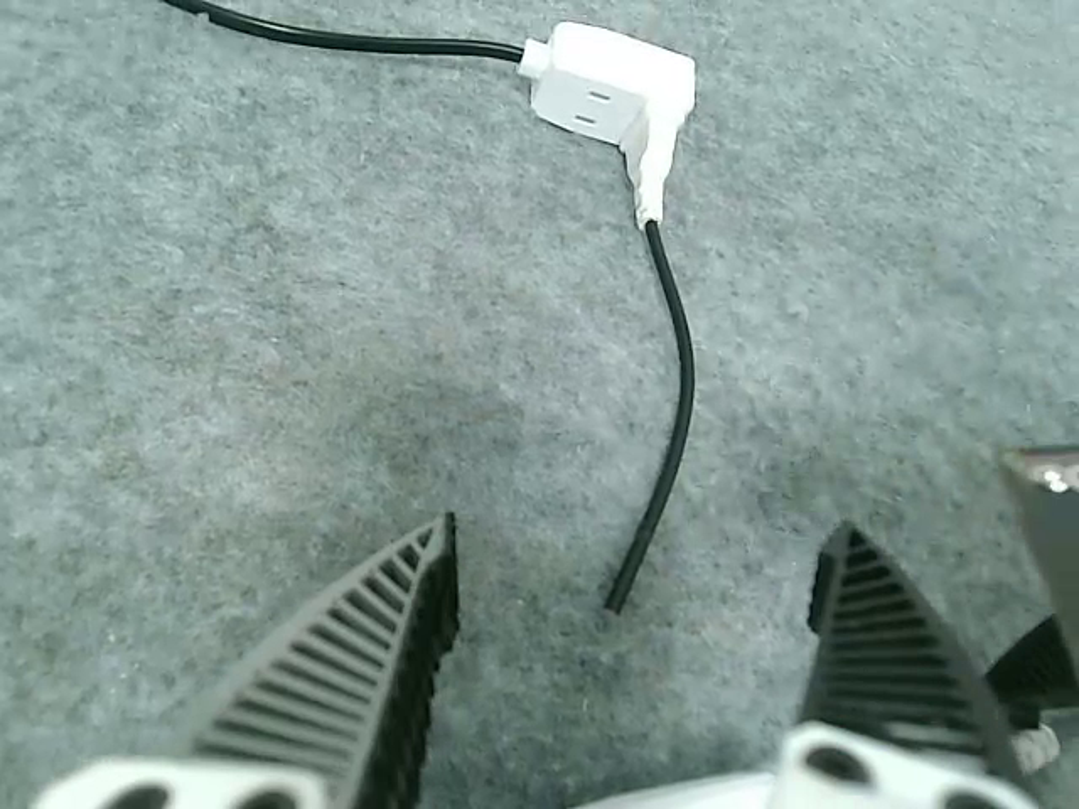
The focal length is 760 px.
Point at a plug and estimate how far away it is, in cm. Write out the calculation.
Pixel: (604, 85)
Edge pixels: (531, 103), (675, 143)
Size in the image = √((675 − 531)² + (143 − 103)²) = 149 px
Physical size ≈ 5.0 cm
Distance = focal length × physical size ÷ size in the image = 760 × 5.0 ÷ 149 = 25.5 cm
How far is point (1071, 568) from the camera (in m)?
0.102
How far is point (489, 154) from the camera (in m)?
0.243
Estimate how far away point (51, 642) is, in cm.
14.1
